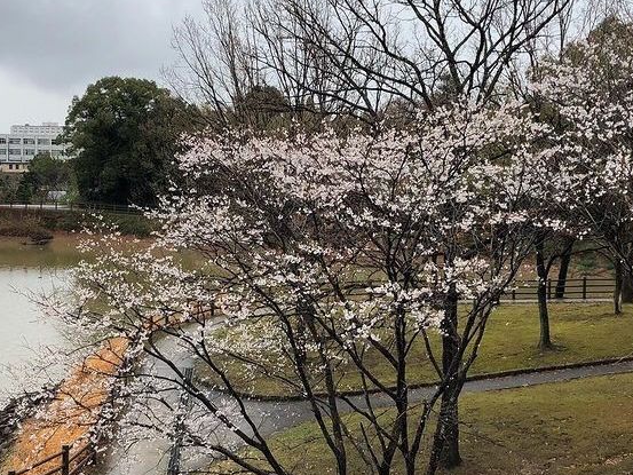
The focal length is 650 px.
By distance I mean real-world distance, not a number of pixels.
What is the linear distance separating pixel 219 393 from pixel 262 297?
858 centimetres

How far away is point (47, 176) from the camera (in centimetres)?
6495

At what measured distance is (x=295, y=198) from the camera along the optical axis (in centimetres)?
945

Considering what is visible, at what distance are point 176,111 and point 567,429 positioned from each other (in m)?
24.5

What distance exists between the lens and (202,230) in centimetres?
966

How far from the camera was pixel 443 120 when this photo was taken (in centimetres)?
1009

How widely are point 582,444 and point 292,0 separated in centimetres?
1041

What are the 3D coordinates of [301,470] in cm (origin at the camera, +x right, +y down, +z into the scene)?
(-26, 403, 1111)

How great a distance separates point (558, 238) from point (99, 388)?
9550 mm

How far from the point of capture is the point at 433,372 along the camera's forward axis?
52.8ft

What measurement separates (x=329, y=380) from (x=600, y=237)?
158 inches

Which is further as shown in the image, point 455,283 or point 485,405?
point 485,405

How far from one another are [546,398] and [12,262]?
32.9m

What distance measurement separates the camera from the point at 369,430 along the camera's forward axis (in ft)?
41.1

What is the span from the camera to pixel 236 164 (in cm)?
1209

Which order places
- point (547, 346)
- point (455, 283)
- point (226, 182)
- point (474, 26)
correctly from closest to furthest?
point (455, 283) < point (474, 26) < point (226, 182) < point (547, 346)

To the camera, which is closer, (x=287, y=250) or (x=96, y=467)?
(x=287, y=250)

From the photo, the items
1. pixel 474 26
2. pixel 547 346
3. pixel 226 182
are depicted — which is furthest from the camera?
pixel 547 346

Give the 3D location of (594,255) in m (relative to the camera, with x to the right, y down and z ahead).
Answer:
(14.18, 0.94, 33.56)

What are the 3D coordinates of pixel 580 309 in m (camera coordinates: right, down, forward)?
(9.29, 2.54, 23.10)

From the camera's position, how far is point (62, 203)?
52.8 metres

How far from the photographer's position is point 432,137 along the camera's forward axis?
8.94 metres

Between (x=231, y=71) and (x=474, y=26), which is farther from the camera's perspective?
(x=231, y=71)
